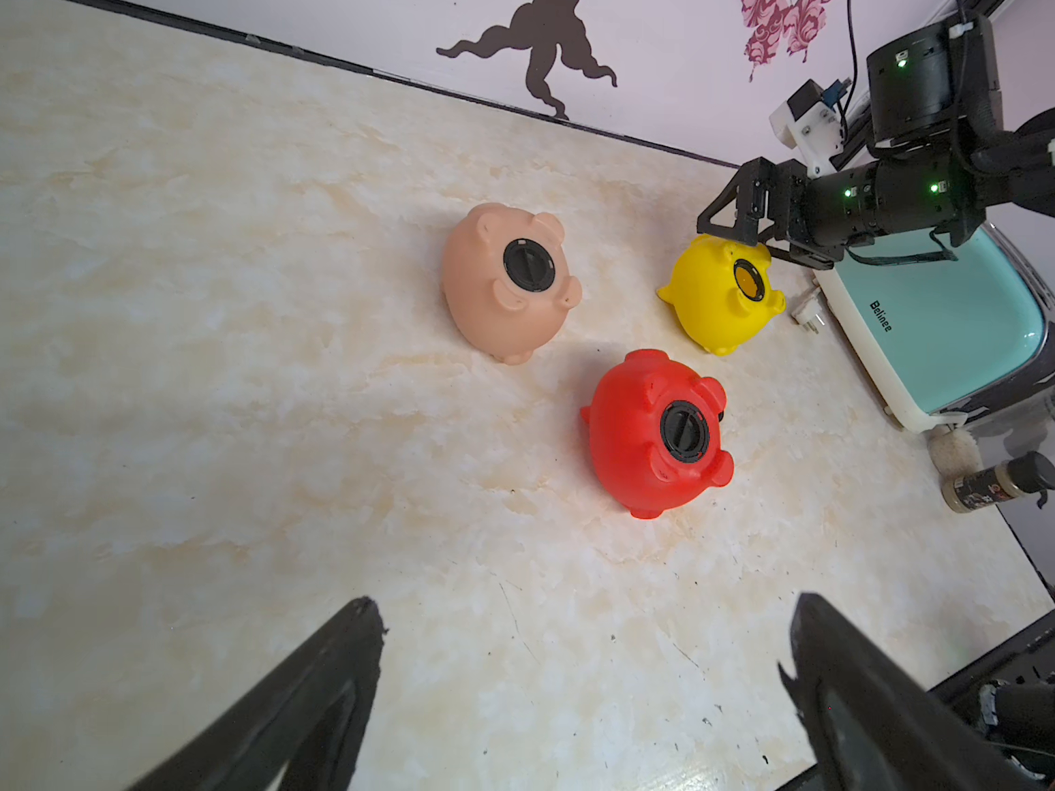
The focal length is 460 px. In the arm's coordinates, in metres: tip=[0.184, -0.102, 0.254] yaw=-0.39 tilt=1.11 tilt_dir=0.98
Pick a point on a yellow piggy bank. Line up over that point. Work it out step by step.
Yellow piggy bank: at (720, 292)
Going straight down, the gripper lands at: (432, 676)
Gap right in the image ≈ 0.219 m
Gap up in the image ≈ 0.304 m
Image right, in the arm's axes = (cos(yaw), sin(yaw)) = (cos(-0.39), sin(-0.39)) = (0.925, -0.380)
Image up, in the arm's axes = (-sin(yaw), cos(yaw)) = (0.380, 0.925)
Move = gap right · image right + gap up · image up = 0.219 · (0.925, -0.380) + 0.304 · (0.380, 0.925) = (0.318, 0.198) m
Target = tip + move = (0.184, -0.102) + (0.318, 0.198) = (0.502, 0.096) m
Length of the move = √(0.318² + 0.198²) = 0.375 m
Lined up before moving (within 0.02 m)? 0.375 ≥ 0.02, so no
